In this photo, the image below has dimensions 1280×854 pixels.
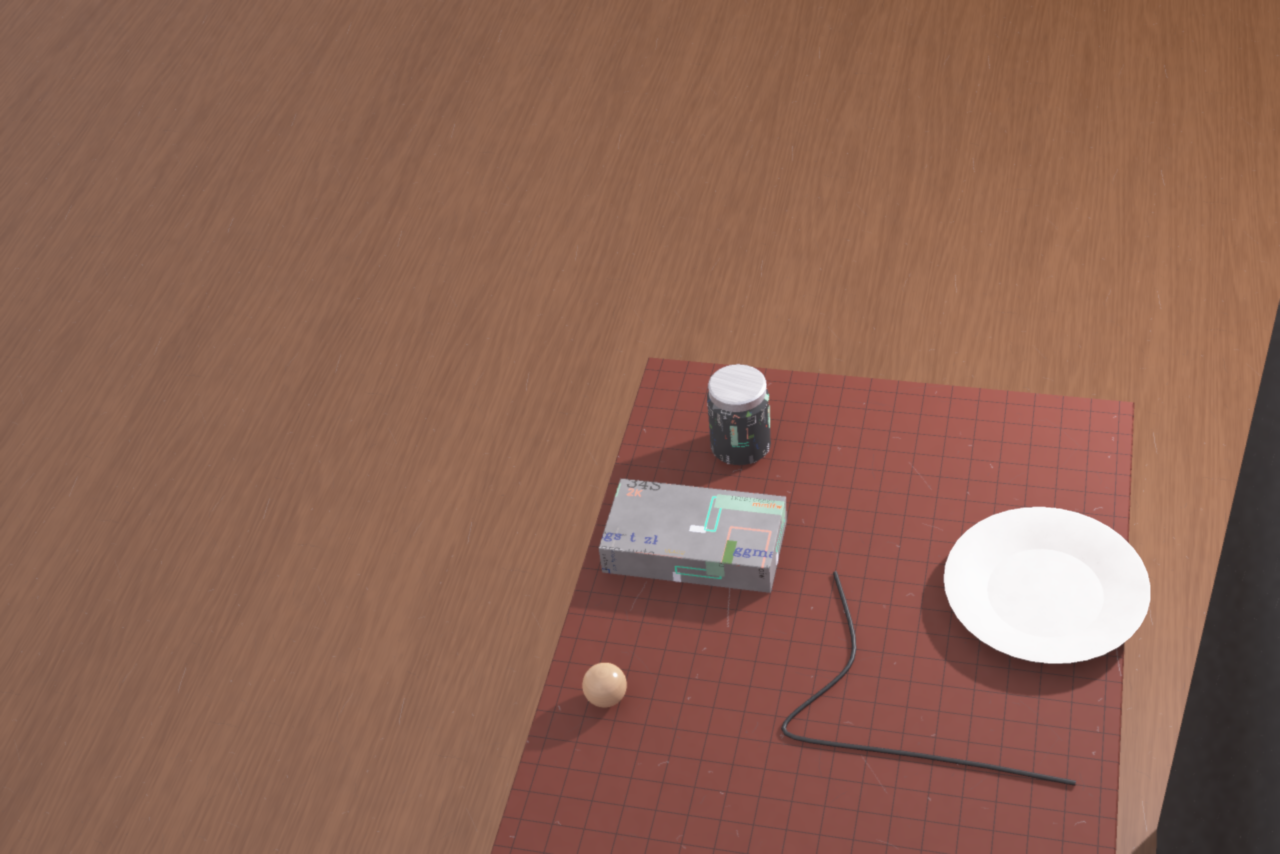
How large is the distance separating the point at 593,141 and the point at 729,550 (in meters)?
2.178

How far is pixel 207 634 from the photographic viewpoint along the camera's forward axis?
292.7 centimetres

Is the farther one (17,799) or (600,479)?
(600,479)

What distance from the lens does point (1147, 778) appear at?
2.583 metres

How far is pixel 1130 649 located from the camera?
2.749 meters

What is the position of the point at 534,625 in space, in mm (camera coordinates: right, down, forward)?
(-174, 327, 2882)

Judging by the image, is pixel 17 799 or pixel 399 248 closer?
pixel 17 799

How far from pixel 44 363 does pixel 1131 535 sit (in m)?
2.085

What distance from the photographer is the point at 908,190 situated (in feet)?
11.837

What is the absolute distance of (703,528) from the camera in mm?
1807

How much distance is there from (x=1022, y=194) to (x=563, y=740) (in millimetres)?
2209

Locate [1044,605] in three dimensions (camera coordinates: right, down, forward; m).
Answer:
(0.403, 0.178, 1.745)

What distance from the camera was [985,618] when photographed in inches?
68.18

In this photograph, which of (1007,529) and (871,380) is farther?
(871,380)

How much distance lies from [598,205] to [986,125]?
851mm

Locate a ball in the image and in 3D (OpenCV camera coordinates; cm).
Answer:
[604,685], at (-3.4, 24.8, 167.8)

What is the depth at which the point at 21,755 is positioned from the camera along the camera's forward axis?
9.129 feet

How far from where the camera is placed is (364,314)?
11.397 ft
